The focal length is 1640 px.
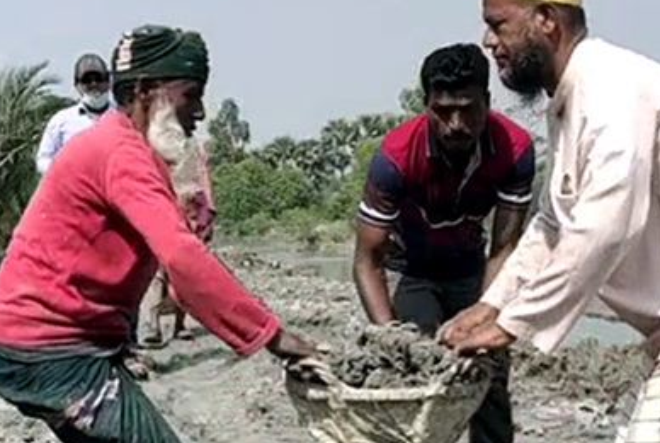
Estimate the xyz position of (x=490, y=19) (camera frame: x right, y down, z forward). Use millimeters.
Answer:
(400, -501, 4142)

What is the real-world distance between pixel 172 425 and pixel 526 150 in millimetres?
3759

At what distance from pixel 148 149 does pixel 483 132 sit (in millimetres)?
1484

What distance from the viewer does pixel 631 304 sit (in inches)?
162

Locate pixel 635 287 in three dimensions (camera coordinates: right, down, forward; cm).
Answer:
(76, 16, 411)

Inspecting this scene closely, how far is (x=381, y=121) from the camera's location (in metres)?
49.6

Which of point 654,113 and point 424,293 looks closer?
point 654,113

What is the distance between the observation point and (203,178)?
357 inches

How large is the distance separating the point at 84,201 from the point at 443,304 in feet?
5.85

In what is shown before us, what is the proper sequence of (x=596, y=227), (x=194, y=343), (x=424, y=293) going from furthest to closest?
(x=194, y=343)
(x=424, y=293)
(x=596, y=227)

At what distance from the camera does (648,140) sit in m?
3.89

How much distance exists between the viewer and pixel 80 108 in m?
9.67

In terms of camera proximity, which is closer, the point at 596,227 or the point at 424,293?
the point at 596,227

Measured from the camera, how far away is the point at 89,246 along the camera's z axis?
430cm

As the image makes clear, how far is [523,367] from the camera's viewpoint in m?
10.8

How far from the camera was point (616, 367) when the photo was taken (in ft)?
36.7

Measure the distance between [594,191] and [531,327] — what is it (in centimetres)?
38

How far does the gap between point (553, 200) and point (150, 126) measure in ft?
3.51

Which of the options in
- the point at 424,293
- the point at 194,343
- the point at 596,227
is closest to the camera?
the point at 596,227

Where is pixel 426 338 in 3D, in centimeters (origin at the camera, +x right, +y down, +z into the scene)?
(29, 35, 487)

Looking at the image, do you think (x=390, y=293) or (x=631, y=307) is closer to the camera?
(x=631, y=307)

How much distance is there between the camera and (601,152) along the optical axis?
388 centimetres

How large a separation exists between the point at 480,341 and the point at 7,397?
1.30 meters
